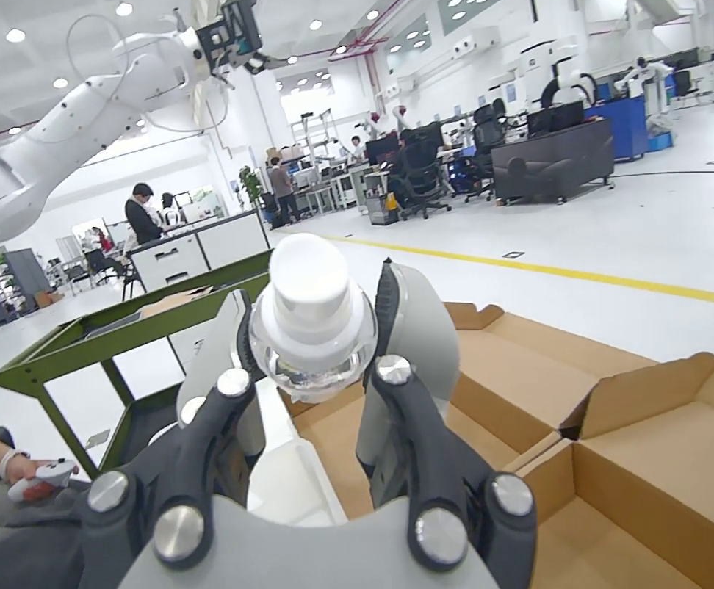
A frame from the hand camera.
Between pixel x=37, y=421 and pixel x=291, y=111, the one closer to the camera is pixel x=37, y=421.
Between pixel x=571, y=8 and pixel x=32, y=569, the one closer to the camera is pixel x=32, y=569.
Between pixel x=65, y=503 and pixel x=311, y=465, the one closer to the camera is pixel x=311, y=465.
